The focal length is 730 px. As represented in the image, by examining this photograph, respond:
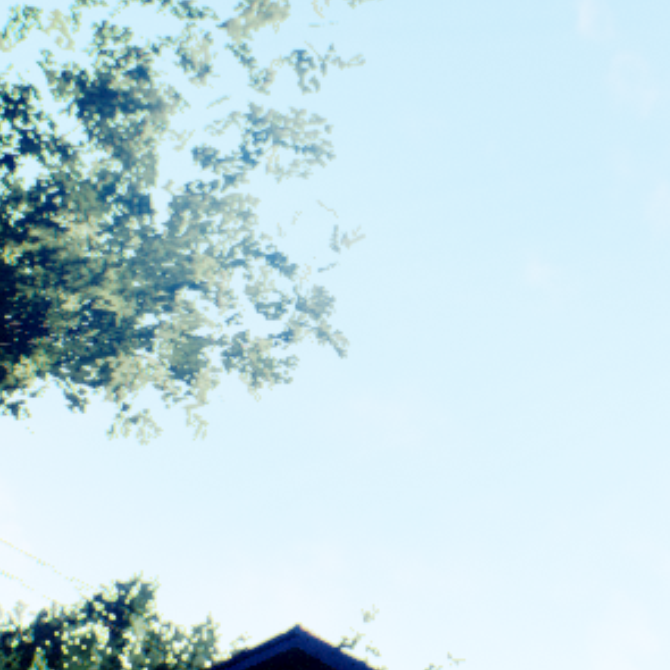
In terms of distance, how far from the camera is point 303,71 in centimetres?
1440

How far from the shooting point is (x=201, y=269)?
46.9 feet

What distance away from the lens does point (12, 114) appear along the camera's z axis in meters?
14.0

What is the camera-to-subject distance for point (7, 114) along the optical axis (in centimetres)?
1390

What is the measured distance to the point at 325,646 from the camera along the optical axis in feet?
28.0

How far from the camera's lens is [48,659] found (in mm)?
80707

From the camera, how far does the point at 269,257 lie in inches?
767

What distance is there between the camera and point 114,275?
1383cm

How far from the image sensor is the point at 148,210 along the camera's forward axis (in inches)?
605
